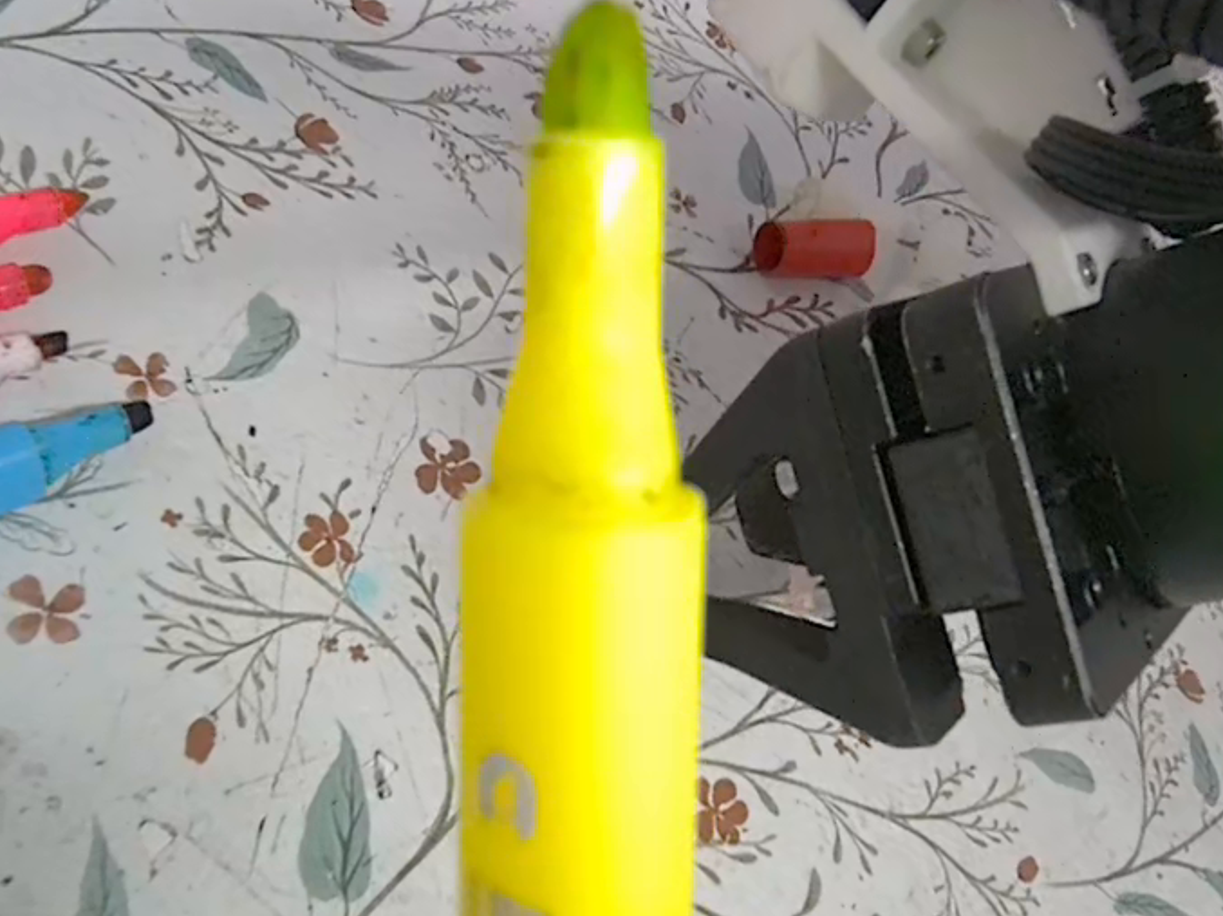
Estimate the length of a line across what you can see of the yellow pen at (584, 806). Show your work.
Physical size: about 1.3 cm
Endpoints: (467, 802), (693, 811)
Size in pixels = sqrt((693 - 467)^2 + (811 - 802)^2) = 226 px
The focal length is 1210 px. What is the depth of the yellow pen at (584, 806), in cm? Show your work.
Distance = focal length * physical size / size in pixels = 1210 * 1.3 / 226 = 7.0 cm
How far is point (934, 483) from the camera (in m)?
0.189
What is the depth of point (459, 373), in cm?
29.9
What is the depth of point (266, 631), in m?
0.244
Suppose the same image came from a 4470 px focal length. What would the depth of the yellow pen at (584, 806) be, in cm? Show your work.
Distance = focal length * physical size / size in pixels = 4470 * 1.3 / 226 = 25.7 cm
